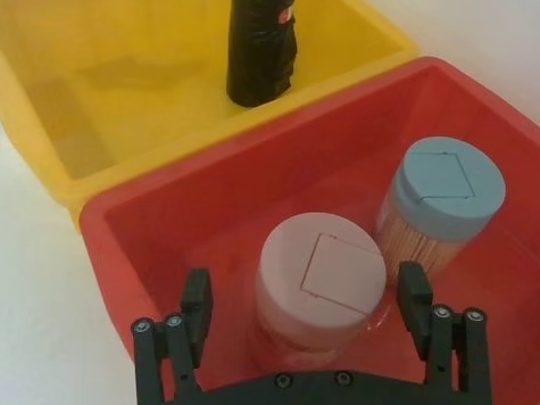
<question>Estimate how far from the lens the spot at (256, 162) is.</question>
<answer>I'd say 23.7 cm.</answer>
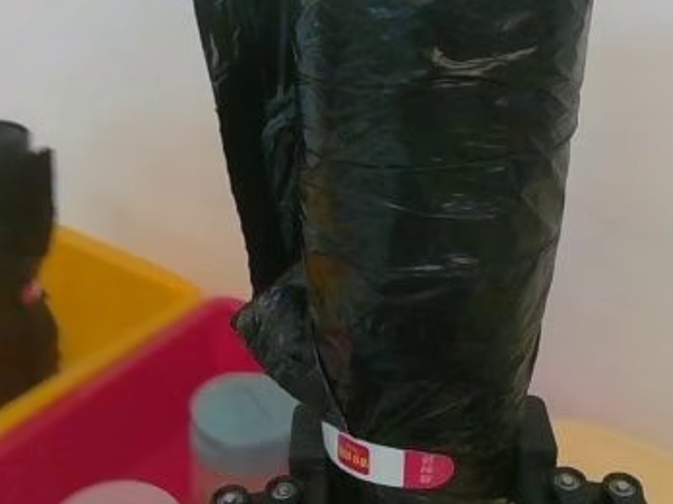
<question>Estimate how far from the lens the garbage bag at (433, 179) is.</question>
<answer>I'd say 11.4 cm.</answer>
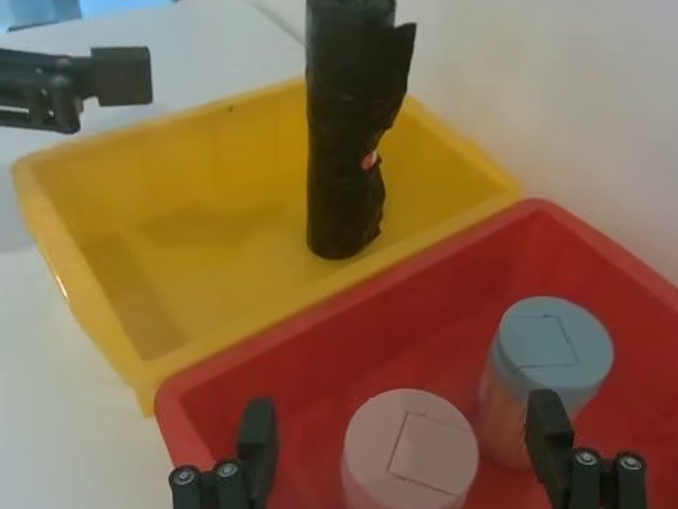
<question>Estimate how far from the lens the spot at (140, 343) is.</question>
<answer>I'd say 34.7 cm.</answer>
